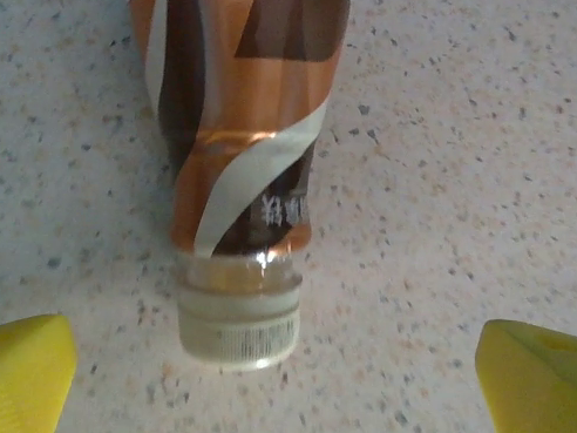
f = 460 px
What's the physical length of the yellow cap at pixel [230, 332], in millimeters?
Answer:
Roughly 30 mm
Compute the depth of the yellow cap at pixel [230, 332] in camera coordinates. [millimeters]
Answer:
Roughly 109 mm
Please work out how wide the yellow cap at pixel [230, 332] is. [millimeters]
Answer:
Roughly 18 mm
